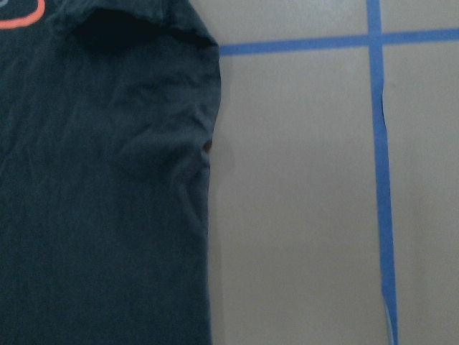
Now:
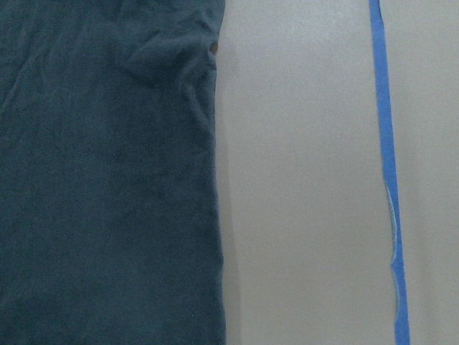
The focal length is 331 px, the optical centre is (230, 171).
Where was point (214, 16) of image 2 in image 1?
[208, 112]
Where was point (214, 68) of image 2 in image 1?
[207, 166]
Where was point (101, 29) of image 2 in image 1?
[91, 116]
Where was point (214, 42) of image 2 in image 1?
[208, 140]
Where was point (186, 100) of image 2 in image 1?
[178, 199]
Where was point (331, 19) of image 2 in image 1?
[332, 119]
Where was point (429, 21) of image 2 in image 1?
[435, 128]
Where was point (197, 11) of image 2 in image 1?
[191, 106]
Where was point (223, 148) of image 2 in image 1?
[215, 252]
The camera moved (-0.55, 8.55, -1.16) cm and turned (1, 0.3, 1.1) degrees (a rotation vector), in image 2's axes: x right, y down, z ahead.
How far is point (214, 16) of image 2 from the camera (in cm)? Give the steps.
Match in image 1: (208, 112)
Lens distortion: small
Without the rotation = (208, 112) rotated by (-1, -0.3, -1.1) degrees = (205, 118)
Disparity in y = 118 - 16 = 102 px
Pixels from centre = 118 - 171 = -53 px
Depth = (focal length * move down - pixels from centre * move ahead) / disparity = (331 * 8.55 - (-53) * (-1.16)) / 102 = (2830.05 - 61.48) / 102 = 2768.57 / 102 = 27.1 cm
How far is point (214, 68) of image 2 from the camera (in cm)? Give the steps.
Match in image 1: (207, 166)
Lens distortion: small
Without the rotation = (207, 166) rotated by (-1, -0.3, -1.1) degrees = (205, 172)
Disparity in y = 172 - 68 = 104 px
Pixels from centre = 172 - 171 = 1 px
Depth = (focal length * move down - pixels from centre * move ahead) / disparity = (331 * 8.55 - 1 * (-1.16)) / 104 = (2830.05 - (-1.16)) / 104 = 2831.21 / 104 = 27.2 cm
